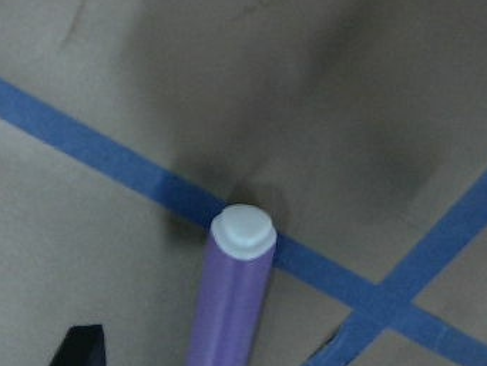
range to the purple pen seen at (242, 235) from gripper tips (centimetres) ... 3
